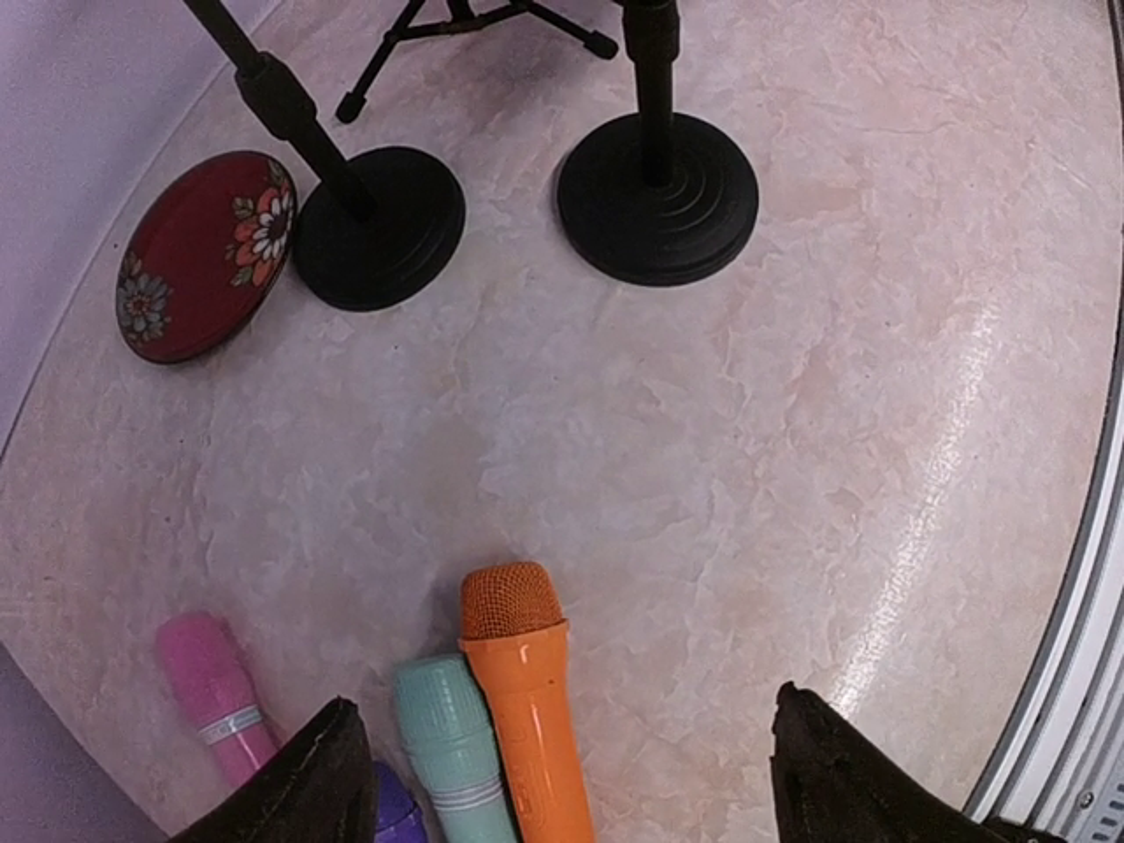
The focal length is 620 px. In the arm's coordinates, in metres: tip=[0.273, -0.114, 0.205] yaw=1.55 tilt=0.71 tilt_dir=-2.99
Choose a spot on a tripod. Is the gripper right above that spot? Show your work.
Tripod: pixel (475, 25)
Where the gripper would land: (633, 627)
Offset right in the picture ~ -0.083 m
Offset up in the picture ~ 0.383 m
Picture right, in the arm's axes = (cos(yaw), sin(yaw)) = (cos(1.55), sin(1.55)) = (0.021, 1.000)
Picture up, in the arm's axes = (-sin(yaw), cos(yaw)) = (-1.000, 0.021)
Move = offset right * picture right + offset up * picture up = -0.083 * (0.021, 1.000) + 0.383 * (-1.000, 0.021) = (-0.385, -0.075) m
Goal = tip + move = (0.273, -0.114) + (-0.385, -0.075) = (-0.112, -0.189) m
Distance to move = sqrt((-0.385)**2 + (-0.075)**2) = 0.392 m
Lined up (within 0.02 m)? 0.392 >= 0.02, so no
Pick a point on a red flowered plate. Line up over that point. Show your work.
Red flowered plate: pixel (208, 246)
Where the gripper would land: (633, 627)
Offset right in the picture ~ -0.272 m
Offset up in the picture ~ 0.237 m
Picture right, in the arm's axes = (cos(yaw), sin(yaw)) = (cos(1.55), sin(1.55)) = (0.021, 1.000)
Picture up, in the arm's axes = (-sin(yaw), cos(yaw)) = (-1.000, 0.021)
Move = offset right * picture right + offset up * picture up = -0.272 * (0.021, 1.000) + 0.237 * (-1.000, 0.021) = (-0.243, -0.267) m
Goal = tip + move = (0.273, -0.114) + (-0.243, -0.267) = (0.030, -0.381) m
Distance to move = sqrt((-0.243)**2 + (-0.267)**2) = 0.361 m
Lined up before moving (within 0.02 m)? 0.361 >= 0.02, so no
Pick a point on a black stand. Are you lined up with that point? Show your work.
Black stand: pixel (657, 192)
Where the gripper would land: (633, 627)
Offset right in the picture ~ 0.025 m
Offset up in the picture ~ 0.221 m
Picture right, in the arm's axes = (cos(yaw), sin(yaw)) = (cos(1.55), sin(1.55)) = (0.021, 1.000)
Picture up, in the arm's axes = (-sin(yaw), cos(yaw)) = (-1.000, 0.021)
Move = offset right * picture right + offset up * picture up = 0.025 * (0.021, 1.000) + 0.221 * (-1.000, 0.021) = (-0.220, 0.030) m
Goal = tip + move = (0.273, -0.114) + (-0.220, 0.030) = (0.053, -0.084) m
Distance to move = sqrt((-0.220)**2 + 0.030**2) = 0.222 m
Lined up (within 0.02 m)? 0.222 >= 0.02, so no
